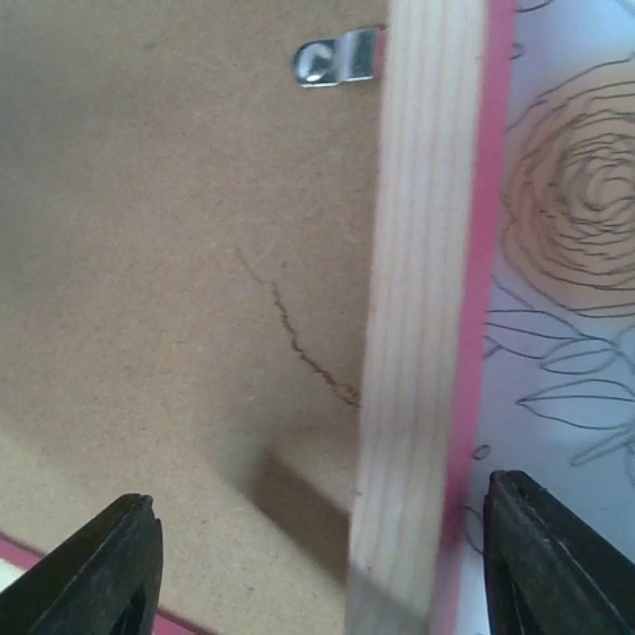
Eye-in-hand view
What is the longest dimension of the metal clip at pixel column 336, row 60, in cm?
1.5 cm
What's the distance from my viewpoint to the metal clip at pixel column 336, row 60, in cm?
9.3 cm
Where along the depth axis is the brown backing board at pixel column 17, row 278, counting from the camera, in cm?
14.0 cm
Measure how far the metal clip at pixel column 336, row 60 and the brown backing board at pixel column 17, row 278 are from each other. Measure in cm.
9.4 cm
